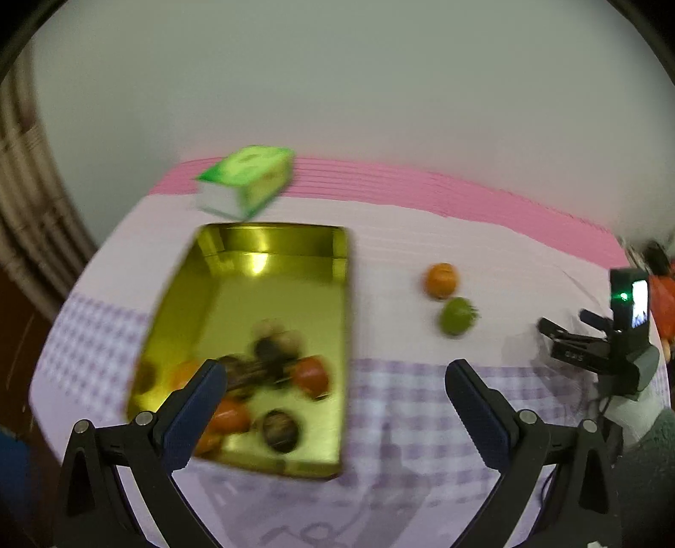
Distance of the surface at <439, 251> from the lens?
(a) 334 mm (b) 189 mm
a

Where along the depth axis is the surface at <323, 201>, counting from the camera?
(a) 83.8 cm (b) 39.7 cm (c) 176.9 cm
b

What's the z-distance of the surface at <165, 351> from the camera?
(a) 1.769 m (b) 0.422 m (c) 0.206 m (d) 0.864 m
c

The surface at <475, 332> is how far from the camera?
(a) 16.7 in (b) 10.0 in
b

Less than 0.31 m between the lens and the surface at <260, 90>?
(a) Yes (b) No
b

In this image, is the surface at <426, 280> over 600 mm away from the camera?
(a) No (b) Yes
a

